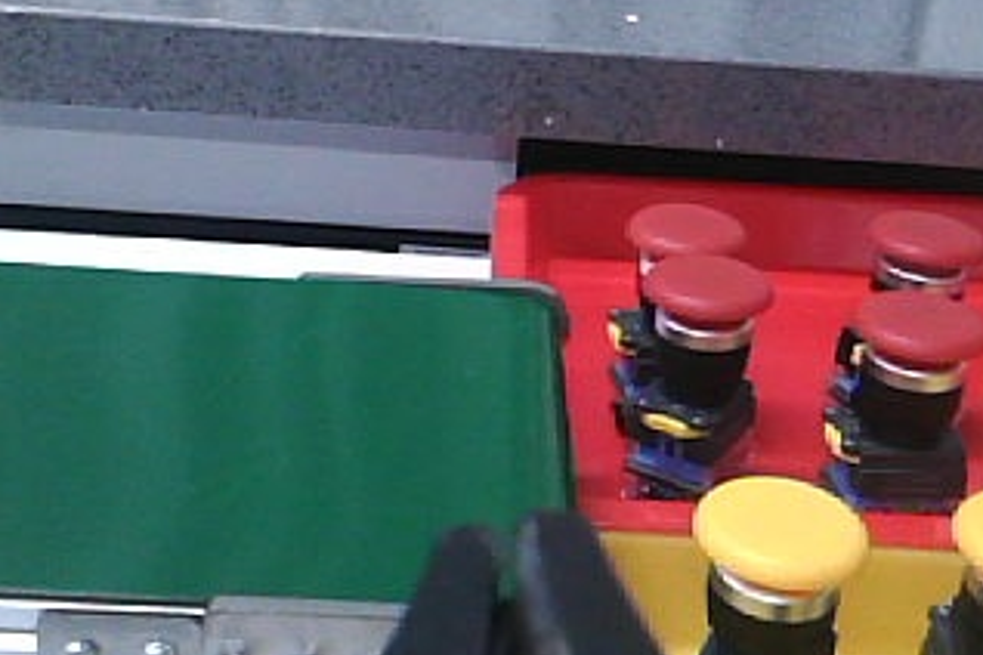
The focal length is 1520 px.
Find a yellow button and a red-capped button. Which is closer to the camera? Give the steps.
Yellow button: pixel (780, 536), depth ~ 32.8 cm
Red-capped button: pixel (697, 288), depth ~ 43.9 cm
Comparison: 32.8 < 43.9
Closer to the camera: yellow button
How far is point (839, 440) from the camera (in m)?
0.436
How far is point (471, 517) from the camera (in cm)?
33.9
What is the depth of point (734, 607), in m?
0.331
